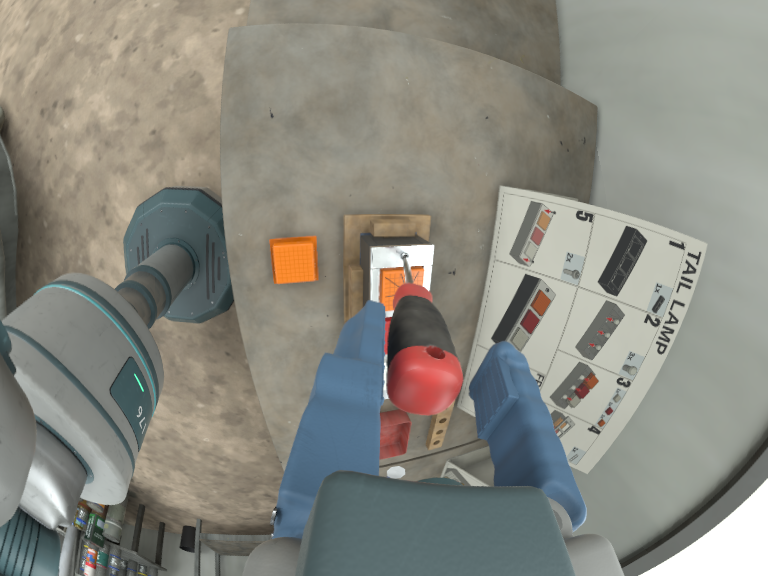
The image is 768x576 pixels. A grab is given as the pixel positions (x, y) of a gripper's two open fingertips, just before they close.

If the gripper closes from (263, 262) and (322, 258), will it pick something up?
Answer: Yes

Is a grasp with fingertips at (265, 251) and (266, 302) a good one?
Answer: No

